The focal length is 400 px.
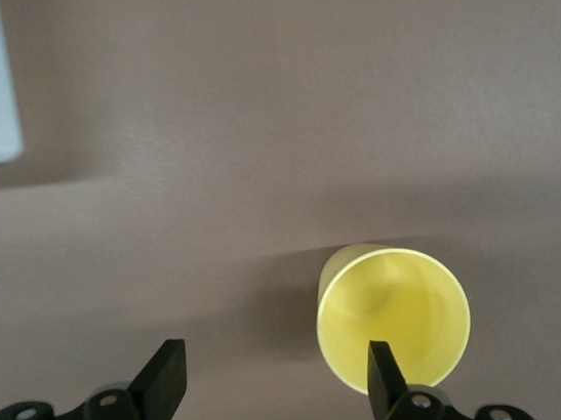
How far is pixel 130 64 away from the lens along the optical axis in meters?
0.260

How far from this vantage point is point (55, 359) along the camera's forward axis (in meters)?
0.273

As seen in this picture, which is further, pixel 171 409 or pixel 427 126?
pixel 427 126

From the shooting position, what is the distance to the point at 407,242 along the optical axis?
0.885 feet

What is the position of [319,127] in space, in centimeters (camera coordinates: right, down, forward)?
(2.6, -5.5, 26.4)

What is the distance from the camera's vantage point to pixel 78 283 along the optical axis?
0.270 metres

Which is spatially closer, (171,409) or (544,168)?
(171,409)

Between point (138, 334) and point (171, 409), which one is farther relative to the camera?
point (138, 334)

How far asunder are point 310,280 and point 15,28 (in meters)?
0.246

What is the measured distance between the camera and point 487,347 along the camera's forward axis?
27.5cm

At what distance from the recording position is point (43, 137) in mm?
263

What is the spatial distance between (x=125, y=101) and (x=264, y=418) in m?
0.235

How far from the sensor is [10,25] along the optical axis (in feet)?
0.848

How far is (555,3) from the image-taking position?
10.18 inches

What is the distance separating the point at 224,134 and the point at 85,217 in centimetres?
10.6

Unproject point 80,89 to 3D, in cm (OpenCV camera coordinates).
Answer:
(-12.8, -7.7, 26.1)

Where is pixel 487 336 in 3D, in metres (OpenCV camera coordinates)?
(0.149, 0.091, 0.275)

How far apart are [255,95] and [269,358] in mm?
178

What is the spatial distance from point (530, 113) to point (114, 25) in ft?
0.921

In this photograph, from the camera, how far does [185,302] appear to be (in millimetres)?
271

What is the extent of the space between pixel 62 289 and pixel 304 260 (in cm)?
16.3
